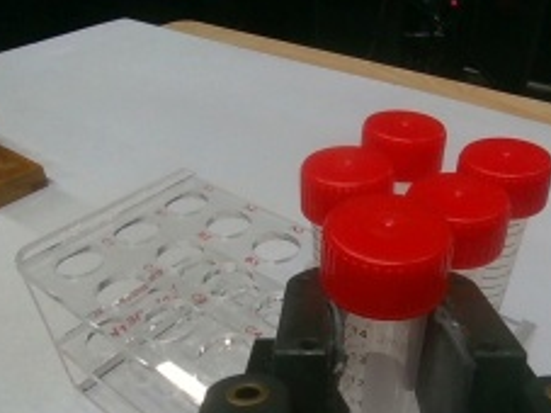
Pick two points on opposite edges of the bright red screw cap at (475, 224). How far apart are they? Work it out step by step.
Actual size ≈ 1.7 cm
Edge pixels: (443, 173), (496, 258)
Size in the image = √((496 − 443)² + (258 − 173)²) = 100 px
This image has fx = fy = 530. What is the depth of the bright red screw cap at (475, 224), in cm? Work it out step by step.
Depth = focal length × actual size / size in the image = 530 × 1.7 / 100 = 9.0 cm
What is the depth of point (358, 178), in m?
0.09
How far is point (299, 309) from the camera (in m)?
0.09
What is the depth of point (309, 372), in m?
0.07
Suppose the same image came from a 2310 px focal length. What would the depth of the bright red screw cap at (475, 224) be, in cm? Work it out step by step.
Depth = focal length × actual size / size in the image = 2310 × 1.7 / 100 = 39.3 cm
